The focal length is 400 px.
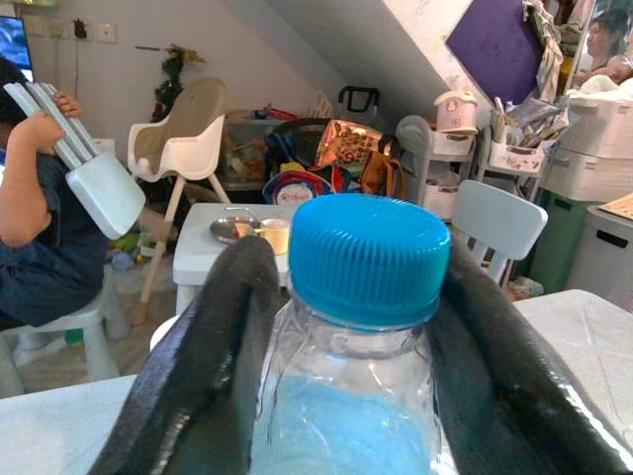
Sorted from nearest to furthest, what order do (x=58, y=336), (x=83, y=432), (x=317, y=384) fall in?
(x=317, y=384)
(x=83, y=432)
(x=58, y=336)

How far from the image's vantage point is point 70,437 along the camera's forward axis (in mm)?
262

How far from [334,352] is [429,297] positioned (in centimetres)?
2.2

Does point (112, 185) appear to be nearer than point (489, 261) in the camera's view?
Yes

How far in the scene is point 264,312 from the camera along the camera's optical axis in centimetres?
7.8

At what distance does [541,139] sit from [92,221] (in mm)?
1499

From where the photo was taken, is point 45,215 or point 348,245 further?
point 45,215

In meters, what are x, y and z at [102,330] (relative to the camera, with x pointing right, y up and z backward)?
(-0.609, -0.276, -1.135)

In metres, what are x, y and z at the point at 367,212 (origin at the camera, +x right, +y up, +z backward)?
(0.010, 0.004, -0.077)

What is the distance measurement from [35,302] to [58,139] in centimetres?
40.4

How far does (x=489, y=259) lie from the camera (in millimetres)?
1398

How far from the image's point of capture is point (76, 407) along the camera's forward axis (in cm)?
28.5

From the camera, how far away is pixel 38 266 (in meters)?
0.977

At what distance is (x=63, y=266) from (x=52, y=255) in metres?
0.039

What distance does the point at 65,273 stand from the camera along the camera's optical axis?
1013 millimetres

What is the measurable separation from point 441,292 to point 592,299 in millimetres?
595

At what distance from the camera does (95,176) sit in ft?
3.290

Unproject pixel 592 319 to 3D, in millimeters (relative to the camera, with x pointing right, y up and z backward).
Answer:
(343, -108, -497)

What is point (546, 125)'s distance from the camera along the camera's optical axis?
1459 mm

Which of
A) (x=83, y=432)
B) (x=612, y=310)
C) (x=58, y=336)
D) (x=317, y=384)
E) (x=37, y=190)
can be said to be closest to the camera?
(x=317, y=384)

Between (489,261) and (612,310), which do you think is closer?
(612,310)

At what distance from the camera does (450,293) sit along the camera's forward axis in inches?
2.99
